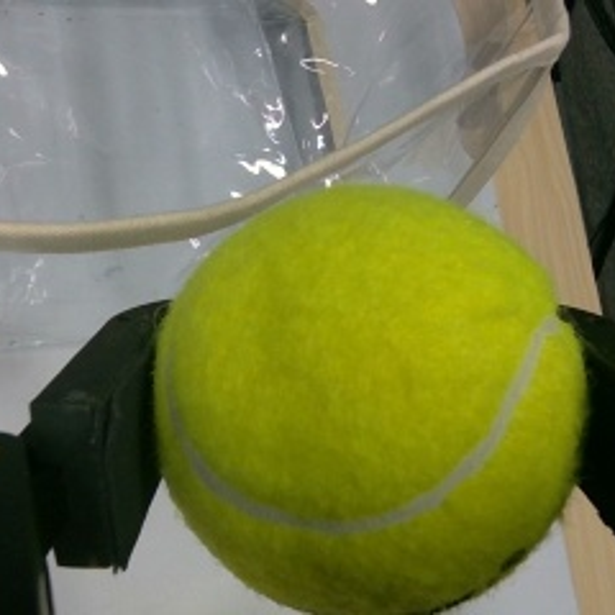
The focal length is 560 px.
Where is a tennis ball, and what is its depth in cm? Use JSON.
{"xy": [372, 377], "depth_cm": 6.6}
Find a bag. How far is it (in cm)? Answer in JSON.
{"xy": [24, 147], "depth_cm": 31.4}
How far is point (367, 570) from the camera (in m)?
0.066
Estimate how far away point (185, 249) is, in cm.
33.4
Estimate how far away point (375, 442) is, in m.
0.064
